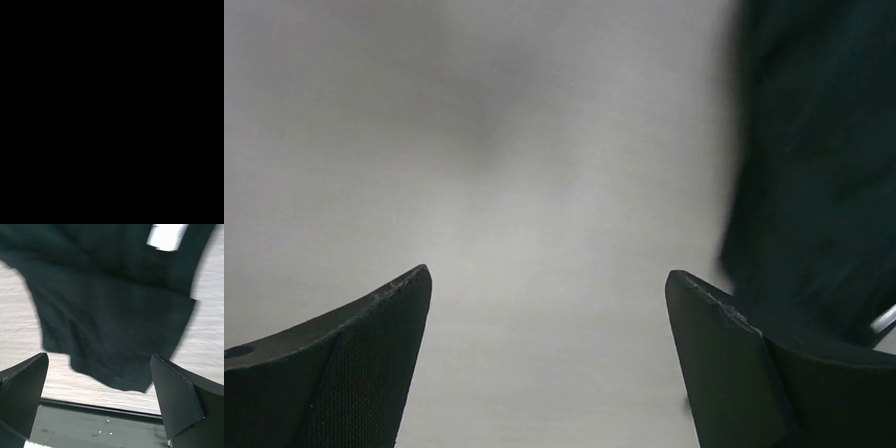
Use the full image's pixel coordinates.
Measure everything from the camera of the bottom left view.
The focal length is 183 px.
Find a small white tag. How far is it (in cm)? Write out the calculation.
Location: (165, 236)
Edge pixels: (147, 237), (182, 237)
Span in pixels = 182 - 147 = 35 px
Physical span ~ 3.1 cm
Distance = focal length * physical span / span in pixels = 183 * 3.1 / 35 = 16.2 cm
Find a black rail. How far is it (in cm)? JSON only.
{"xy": [100, 429], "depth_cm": 29.8}
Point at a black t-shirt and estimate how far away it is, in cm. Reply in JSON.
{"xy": [110, 312], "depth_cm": 21.3}
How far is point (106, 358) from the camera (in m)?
0.239
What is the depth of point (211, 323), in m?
0.190
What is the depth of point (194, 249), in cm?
16.7
